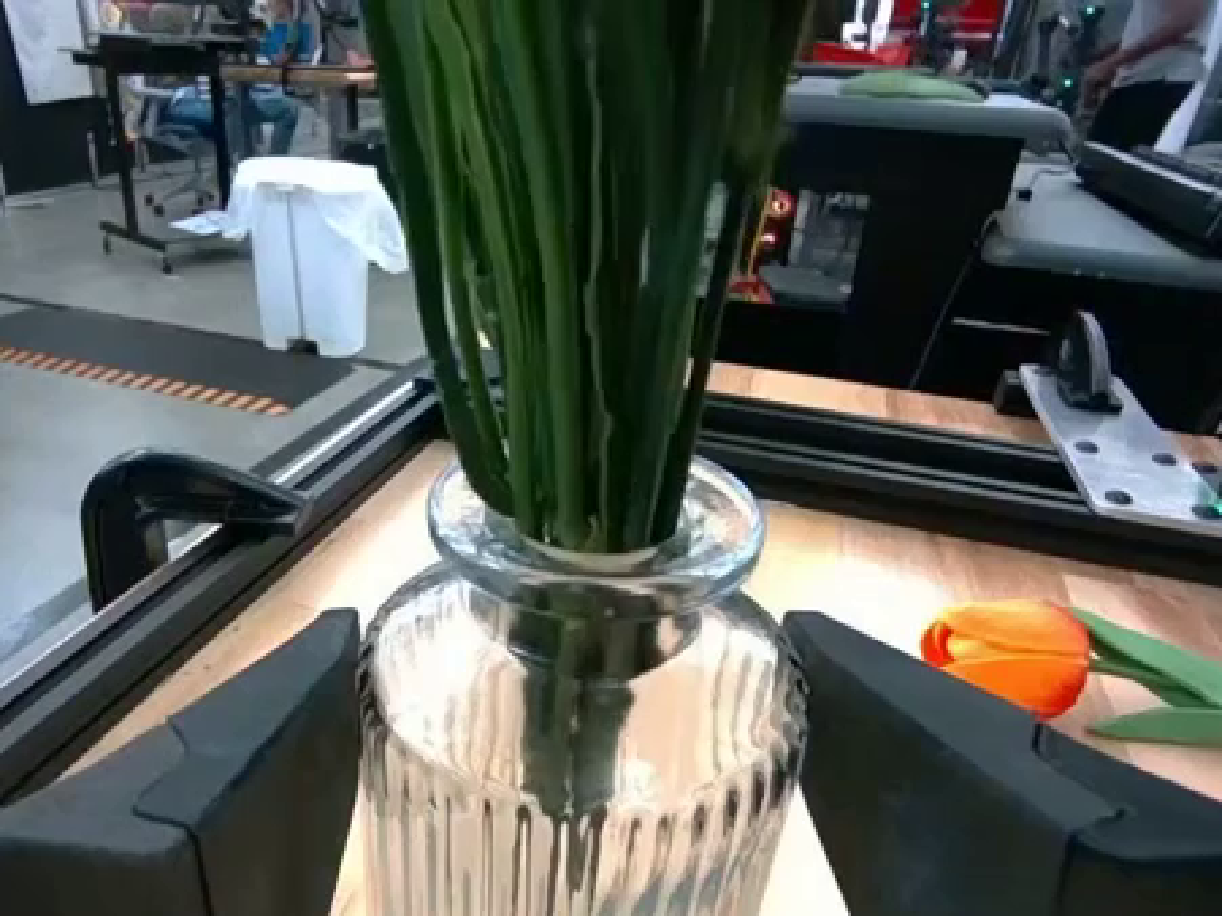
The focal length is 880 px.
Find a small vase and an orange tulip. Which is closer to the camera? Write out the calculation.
Small vase: pixel (586, 692), depth: about 8.9 cm
Orange tulip: pixel (1009, 640), depth: about 25.0 cm
Depths: 8.9 < 25.0
Closer: small vase
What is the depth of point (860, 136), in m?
0.625
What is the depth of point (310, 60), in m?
4.260
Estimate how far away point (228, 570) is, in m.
0.289
